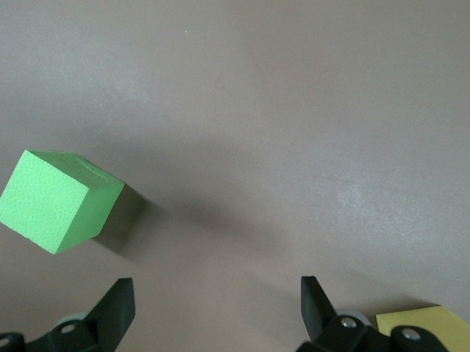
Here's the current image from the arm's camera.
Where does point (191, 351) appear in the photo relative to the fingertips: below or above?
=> below
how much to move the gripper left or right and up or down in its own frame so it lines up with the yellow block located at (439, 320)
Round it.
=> right 18 cm / down 7 cm
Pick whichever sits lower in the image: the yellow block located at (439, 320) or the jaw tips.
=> the yellow block located at (439, 320)
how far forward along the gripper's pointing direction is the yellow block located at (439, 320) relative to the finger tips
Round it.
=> 6 cm
